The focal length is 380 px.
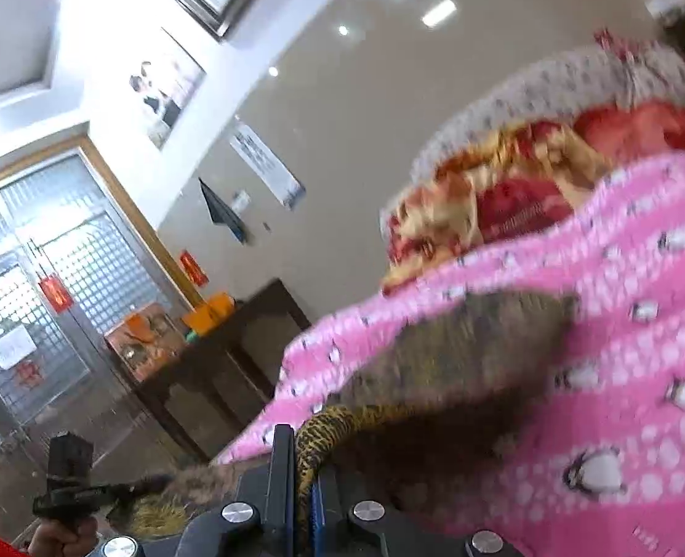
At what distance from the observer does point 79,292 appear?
87.25 inches

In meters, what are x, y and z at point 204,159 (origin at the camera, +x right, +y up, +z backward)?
(-0.842, 0.781, -2.218)

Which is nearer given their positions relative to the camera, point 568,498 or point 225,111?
point 568,498

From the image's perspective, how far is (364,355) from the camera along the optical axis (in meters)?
0.73

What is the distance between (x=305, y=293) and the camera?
2305mm

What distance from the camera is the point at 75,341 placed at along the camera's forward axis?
2.06m

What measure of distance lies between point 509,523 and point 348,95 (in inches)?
68.28

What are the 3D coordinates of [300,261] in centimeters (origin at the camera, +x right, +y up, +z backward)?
(-24.2, 10.0, -221.4)

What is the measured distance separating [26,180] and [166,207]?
1.25m

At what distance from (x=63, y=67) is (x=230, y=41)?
1523mm

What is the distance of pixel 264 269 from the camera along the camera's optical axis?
238.8 cm

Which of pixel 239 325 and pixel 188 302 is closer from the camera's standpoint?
pixel 239 325

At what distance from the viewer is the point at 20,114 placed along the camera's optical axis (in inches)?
76.05

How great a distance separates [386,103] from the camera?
61.16 inches

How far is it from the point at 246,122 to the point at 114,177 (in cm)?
157.4

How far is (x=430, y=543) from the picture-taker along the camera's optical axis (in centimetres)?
6.5

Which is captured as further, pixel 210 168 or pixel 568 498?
pixel 210 168

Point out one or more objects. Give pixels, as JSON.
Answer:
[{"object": "blanket", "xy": [655, 395]}, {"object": "dark wooden table", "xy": [226, 358]}]
